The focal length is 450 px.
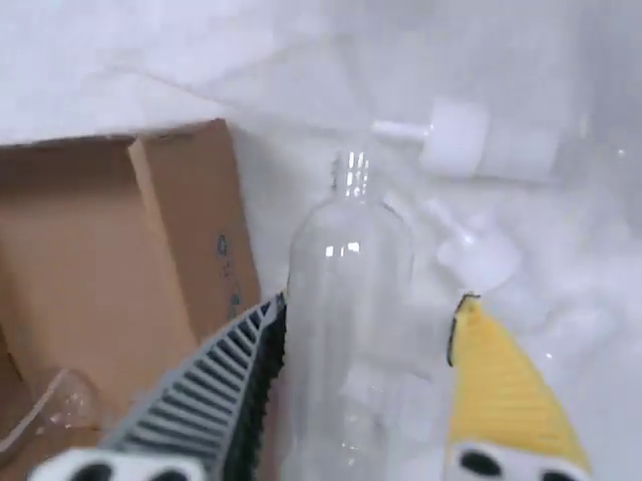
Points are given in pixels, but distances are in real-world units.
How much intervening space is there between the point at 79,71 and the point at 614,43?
18.7cm

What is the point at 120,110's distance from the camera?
0.18 metres

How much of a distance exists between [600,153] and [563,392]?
3.64 inches

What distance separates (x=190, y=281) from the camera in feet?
0.47

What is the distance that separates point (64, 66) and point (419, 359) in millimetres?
184

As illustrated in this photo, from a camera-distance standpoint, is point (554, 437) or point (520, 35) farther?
point (520, 35)

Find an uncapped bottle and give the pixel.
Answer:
[351, 261]

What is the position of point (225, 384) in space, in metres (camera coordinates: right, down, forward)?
(-0.021, 0.030, 0.096)

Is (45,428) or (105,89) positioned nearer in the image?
(105,89)

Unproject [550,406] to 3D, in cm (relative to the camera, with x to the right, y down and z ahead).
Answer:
(4.4, 3.1, 8.8)

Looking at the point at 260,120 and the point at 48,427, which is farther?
the point at 48,427

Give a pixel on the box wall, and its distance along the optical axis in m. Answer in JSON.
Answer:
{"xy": [182, 230], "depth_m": 0.142}

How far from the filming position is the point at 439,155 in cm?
14.1

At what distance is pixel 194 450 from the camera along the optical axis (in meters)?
0.08

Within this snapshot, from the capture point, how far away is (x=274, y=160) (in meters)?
0.17

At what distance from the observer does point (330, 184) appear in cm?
17.0

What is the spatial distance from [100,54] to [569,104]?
0.549 ft

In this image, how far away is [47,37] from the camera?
176 mm

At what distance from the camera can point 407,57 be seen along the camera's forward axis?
15.0cm
